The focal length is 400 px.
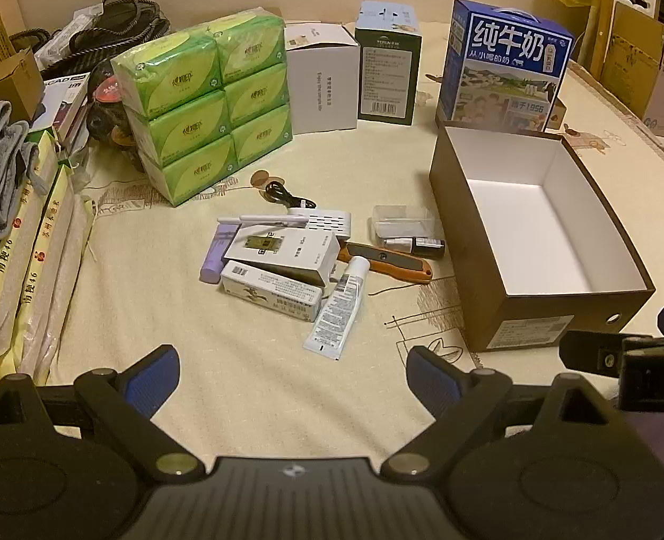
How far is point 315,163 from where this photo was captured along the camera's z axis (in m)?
0.685

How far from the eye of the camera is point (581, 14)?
117.7cm

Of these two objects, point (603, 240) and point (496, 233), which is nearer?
point (603, 240)

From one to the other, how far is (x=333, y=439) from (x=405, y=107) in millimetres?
639

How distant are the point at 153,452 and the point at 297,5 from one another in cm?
142.8

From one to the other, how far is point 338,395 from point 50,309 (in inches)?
15.29

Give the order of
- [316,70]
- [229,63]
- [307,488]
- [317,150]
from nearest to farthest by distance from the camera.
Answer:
[307,488] → [229,63] → [316,70] → [317,150]

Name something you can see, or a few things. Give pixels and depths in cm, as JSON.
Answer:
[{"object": "brown shoebox", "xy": [553, 328], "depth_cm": 42.8}, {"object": "blue milk carton", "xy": [506, 65], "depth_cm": 60.7}, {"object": "orange-and-black knife", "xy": [385, 262], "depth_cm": 52.9}, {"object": "white router", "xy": [322, 223], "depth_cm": 51.7}, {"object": "small dark vial", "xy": [428, 246], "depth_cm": 54.5}, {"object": "dark green box", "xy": [388, 71], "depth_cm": 69.2}]

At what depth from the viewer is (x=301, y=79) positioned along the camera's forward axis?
25.63 inches

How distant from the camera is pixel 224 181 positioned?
2.120 feet

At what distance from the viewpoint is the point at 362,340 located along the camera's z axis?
47.4cm

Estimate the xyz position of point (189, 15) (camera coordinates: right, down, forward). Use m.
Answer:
(-0.460, -0.856, 1.065)

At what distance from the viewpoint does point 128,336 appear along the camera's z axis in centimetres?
45.5

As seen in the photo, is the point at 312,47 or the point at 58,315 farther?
the point at 312,47

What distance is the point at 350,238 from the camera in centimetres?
57.8

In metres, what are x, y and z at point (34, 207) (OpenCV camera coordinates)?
(-0.383, -0.079, 0.402)

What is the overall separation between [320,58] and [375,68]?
4.89 inches

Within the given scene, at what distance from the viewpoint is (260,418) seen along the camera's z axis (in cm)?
40.6
